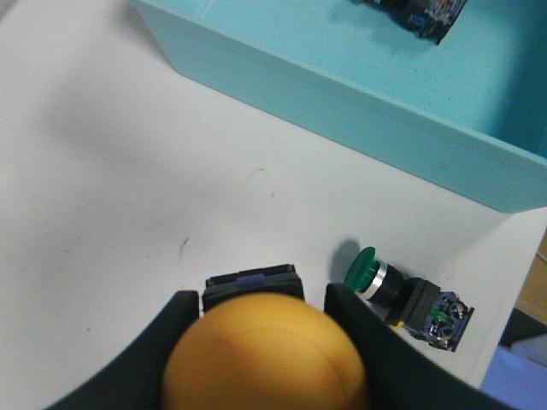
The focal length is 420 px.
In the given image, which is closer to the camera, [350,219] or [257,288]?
[257,288]

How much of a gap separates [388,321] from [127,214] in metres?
0.204

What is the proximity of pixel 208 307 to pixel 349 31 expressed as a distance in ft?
1.017

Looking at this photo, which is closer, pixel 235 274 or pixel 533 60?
pixel 235 274

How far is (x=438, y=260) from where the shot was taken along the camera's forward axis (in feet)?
1.011

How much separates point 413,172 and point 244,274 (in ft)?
0.745

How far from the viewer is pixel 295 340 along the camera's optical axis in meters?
0.072

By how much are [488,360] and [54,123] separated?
370mm

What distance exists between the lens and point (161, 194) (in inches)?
12.76

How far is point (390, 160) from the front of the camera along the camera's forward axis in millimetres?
317

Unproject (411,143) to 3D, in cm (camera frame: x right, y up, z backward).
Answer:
(8.9, 2.8, -27.1)

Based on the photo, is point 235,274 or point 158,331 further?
point 235,274

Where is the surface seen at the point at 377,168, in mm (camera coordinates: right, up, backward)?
(81, 14, -327)

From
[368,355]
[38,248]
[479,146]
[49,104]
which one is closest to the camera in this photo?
[368,355]

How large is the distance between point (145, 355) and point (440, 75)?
33.5 cm

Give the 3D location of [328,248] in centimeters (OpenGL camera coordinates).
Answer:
(4.1, -4.7, -31.1)

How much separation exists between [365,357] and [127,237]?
0.270m

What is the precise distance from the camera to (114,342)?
0.296m

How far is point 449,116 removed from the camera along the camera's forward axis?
0.334 metres

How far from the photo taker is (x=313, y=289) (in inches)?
11.96

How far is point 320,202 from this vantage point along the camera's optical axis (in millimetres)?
321

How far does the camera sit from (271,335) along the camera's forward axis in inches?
2.85

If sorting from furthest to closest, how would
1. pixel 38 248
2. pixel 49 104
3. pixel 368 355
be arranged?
pixel 49 104, pixel 38 248, pixel 368 355
